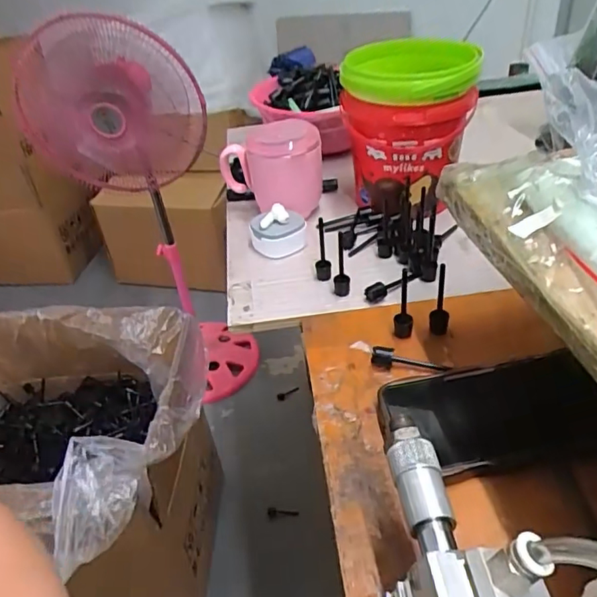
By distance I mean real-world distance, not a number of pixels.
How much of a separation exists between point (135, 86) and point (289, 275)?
69.0cm

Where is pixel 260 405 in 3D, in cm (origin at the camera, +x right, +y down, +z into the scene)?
(-9.4, 26.5, 131.5)

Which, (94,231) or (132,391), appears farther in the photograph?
(94,231)

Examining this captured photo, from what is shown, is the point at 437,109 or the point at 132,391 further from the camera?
the point at 132,391

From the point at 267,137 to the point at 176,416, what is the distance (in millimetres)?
409

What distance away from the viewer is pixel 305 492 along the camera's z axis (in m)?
1.117

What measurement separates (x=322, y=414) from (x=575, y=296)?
0.189 meters

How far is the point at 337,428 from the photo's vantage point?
14.35 inches

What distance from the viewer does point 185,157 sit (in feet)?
3.710

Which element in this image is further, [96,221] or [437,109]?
[96,221]

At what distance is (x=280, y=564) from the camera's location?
41.53 inches

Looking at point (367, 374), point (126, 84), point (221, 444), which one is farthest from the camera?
point (221, 444)

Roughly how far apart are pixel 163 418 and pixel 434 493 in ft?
1.818

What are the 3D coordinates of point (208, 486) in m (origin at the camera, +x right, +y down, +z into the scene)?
(-0.170, 0.354, 1.001)

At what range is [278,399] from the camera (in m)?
1.328

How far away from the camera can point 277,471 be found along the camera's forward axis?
3.872 feet

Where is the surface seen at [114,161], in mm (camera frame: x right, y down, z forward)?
(-354, -264, 1023)

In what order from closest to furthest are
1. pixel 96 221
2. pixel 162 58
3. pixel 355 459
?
1. pixel 355 459
2. pixel 162 58
3. pixel 96 221

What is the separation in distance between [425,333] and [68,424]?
0.736 metres

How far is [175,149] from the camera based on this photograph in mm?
1131

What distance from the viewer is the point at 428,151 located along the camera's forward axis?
51.3cm

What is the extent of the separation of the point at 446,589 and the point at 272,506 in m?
0.978

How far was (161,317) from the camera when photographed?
2.970 ft
